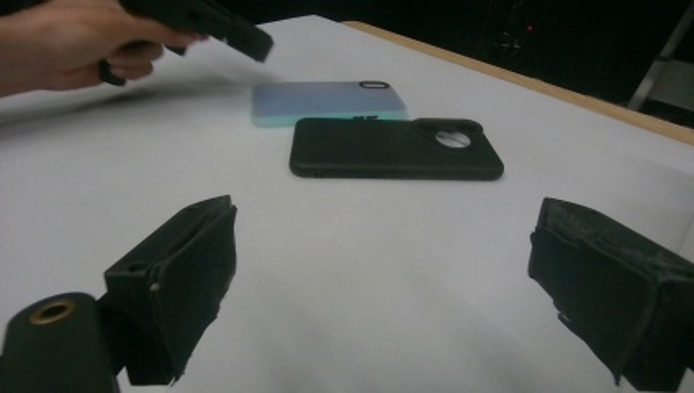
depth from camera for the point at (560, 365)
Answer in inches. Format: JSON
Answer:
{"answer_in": 6.5}
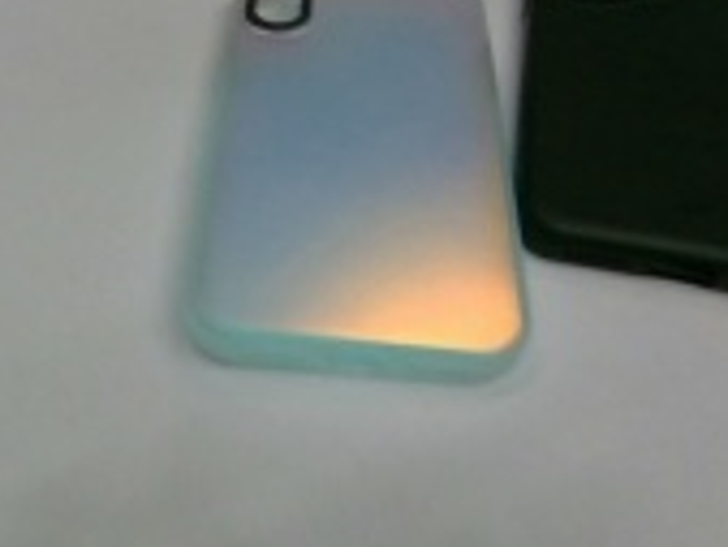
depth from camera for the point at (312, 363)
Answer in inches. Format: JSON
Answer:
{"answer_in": 7.9}
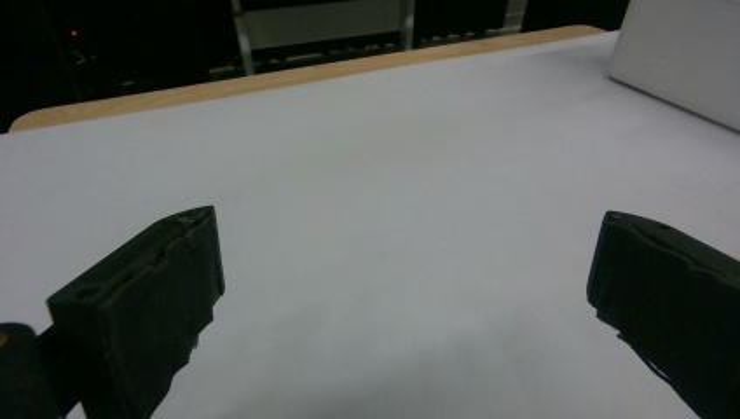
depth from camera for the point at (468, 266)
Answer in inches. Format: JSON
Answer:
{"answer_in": 8.2}
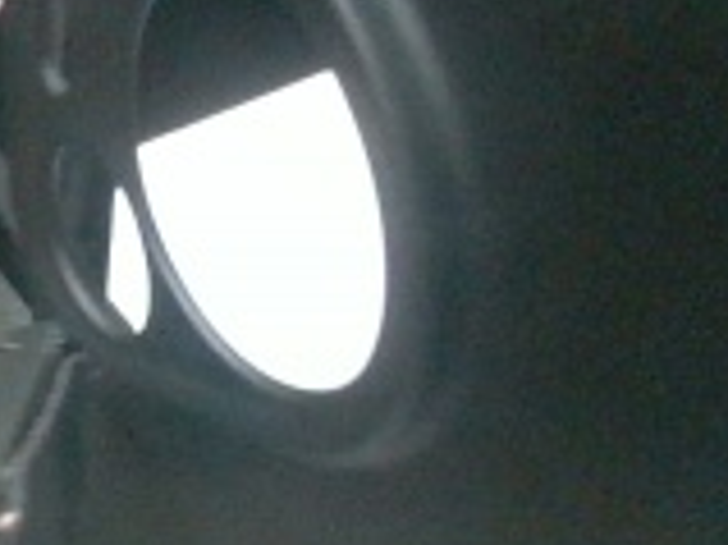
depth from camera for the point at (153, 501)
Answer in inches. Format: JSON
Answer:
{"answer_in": 4.5}
